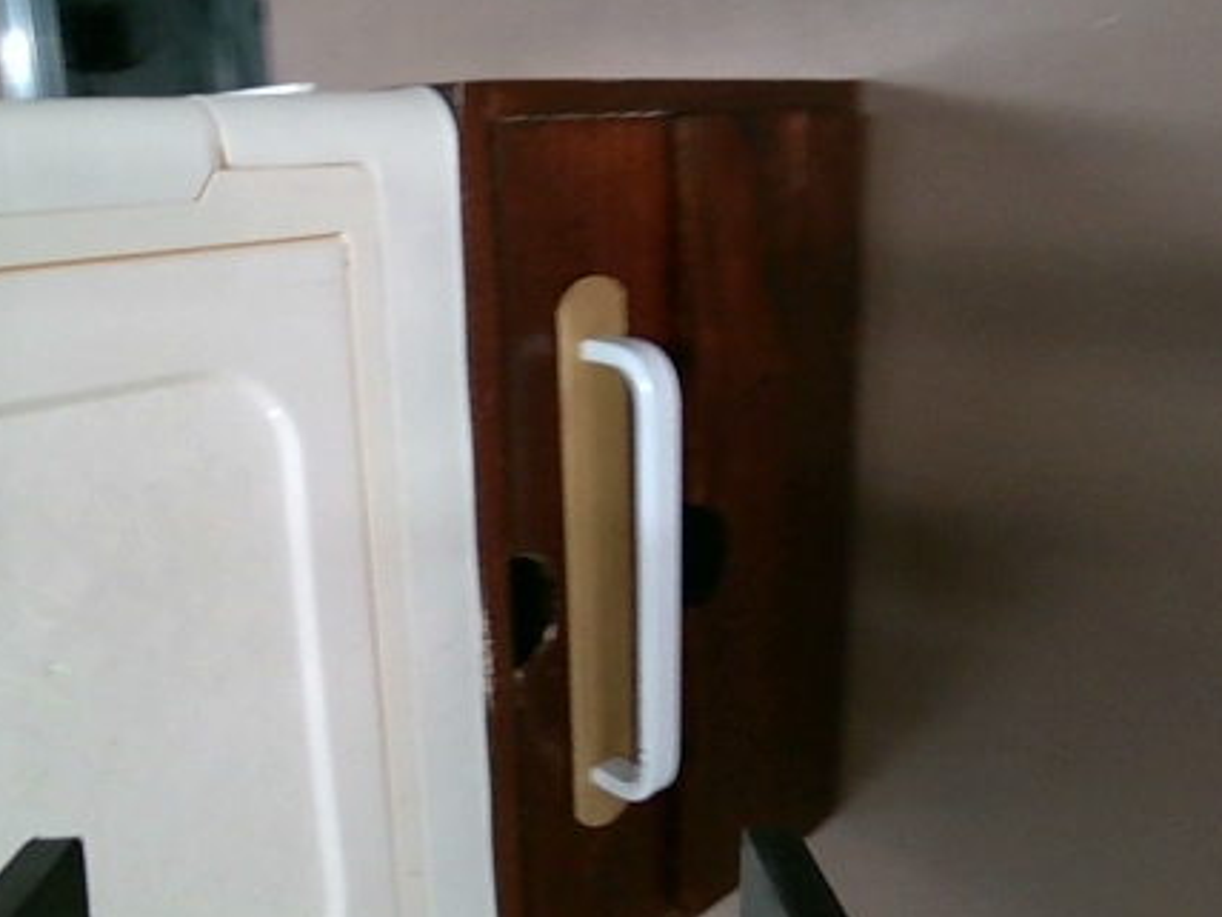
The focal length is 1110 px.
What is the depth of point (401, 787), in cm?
36.1
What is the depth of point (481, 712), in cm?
37.7
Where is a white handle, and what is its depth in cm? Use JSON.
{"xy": [643, 367], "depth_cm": 35.3}
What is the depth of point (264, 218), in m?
0.290
